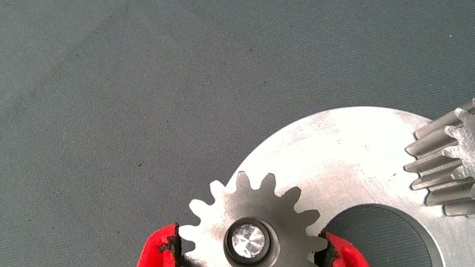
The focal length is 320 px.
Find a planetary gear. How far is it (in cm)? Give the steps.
Location: (252, 246)
Opposite edges: (187, 260), (313, 236)
Apparent span = √((313 - 187)² + (260 - 236)²) = 128 px
True span ≈ 3.4 cm
Depth = focal length · true span / apparent span = 320 · 3.4 / 128 = 8.5 cm
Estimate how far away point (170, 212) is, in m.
0.137
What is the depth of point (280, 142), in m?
0.134
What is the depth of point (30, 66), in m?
0.158
